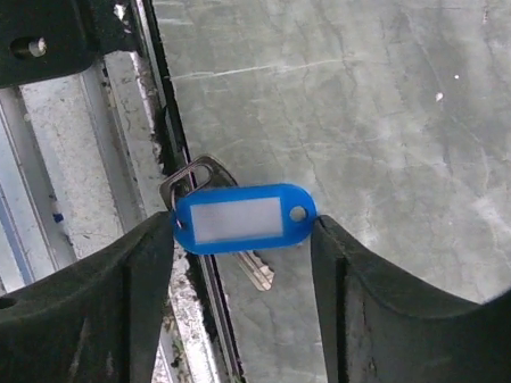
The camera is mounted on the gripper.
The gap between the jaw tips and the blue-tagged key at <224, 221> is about 9 millimeters.
